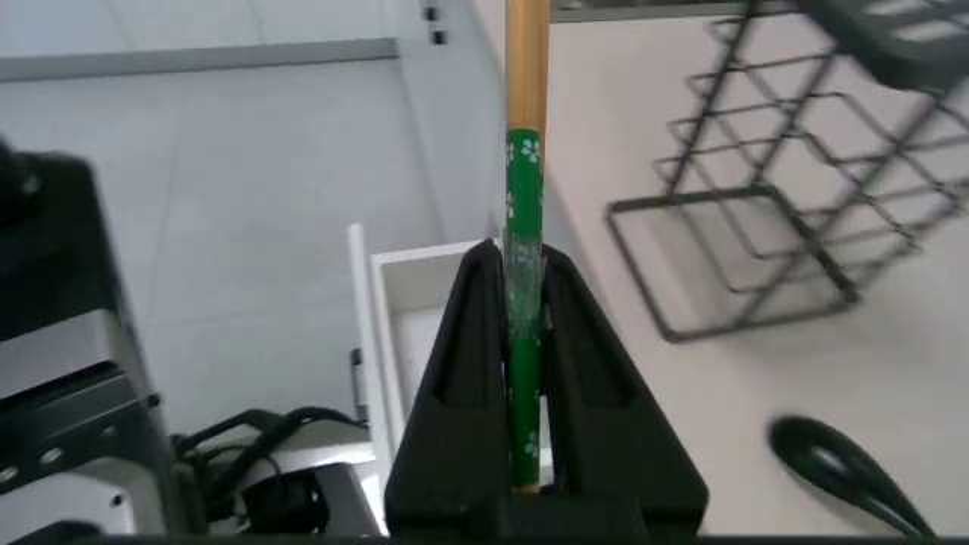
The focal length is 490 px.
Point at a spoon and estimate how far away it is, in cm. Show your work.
Pixel: (833, 464)
Edge pixels: (841, 499), (868, 452)
Apparent span = sqrt((868 - 841)^2 + (499 - 452)^2) = 54 px
Physical span ≈ 3.0 cm
Depth = focal length * physical span / apparent span = 490 * 3.0 / 54 = 27.2 cm
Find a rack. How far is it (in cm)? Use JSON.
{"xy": [757, 197], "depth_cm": 40.3}
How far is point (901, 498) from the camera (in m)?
0.25
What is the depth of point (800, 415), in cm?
30.2
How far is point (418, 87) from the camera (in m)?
1.32
